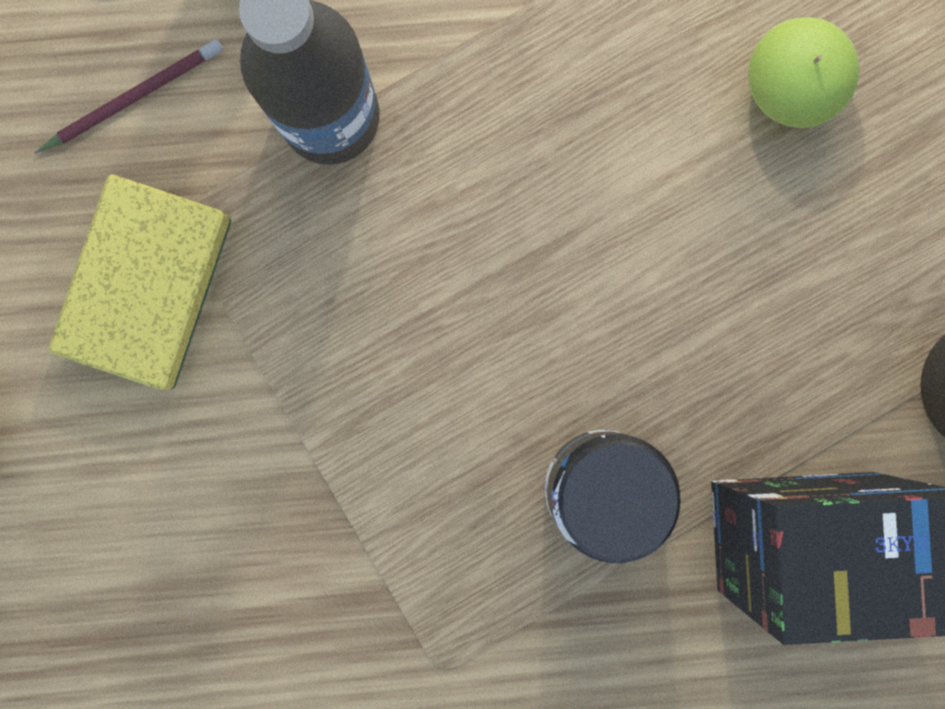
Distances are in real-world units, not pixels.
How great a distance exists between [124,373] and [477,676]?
0.884 feet

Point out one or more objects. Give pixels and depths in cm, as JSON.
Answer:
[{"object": "pen", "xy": [133, 94], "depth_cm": 82.4}, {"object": "bottle", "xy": [309, 77], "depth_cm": 65.9}]

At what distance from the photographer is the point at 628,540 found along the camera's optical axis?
0.72m

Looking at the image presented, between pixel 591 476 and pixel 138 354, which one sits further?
pixel 138 354

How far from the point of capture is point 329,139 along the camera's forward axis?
0.75m

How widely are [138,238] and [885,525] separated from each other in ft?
1.42

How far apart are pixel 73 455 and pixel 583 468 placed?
0.31 meters

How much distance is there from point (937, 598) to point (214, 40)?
504 millimetres

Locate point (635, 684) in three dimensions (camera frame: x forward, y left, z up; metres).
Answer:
(0.824, -0.095, -0.193)

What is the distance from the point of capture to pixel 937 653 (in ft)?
2.70

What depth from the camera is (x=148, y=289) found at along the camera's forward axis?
797 millimetres

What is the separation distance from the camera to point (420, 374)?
82.7cm

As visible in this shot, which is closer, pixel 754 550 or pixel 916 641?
pixel 754 550

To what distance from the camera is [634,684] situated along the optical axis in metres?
0.82

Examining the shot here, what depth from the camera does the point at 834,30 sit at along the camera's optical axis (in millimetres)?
783

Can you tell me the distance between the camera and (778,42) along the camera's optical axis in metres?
0.78

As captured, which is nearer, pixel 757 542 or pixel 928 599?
pixel 928 599

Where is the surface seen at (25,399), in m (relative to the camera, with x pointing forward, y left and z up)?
(0.827, 0.263, -0.027)
